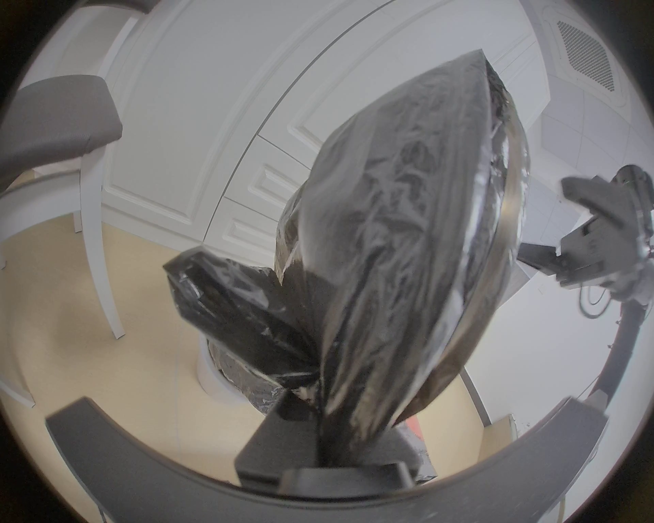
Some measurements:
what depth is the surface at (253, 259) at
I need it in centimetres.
~61 centimeters

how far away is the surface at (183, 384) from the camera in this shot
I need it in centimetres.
~28 centimeters

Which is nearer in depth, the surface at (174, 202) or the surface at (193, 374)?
The surface at (193, 374)

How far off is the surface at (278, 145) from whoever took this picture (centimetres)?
~37 centimeters

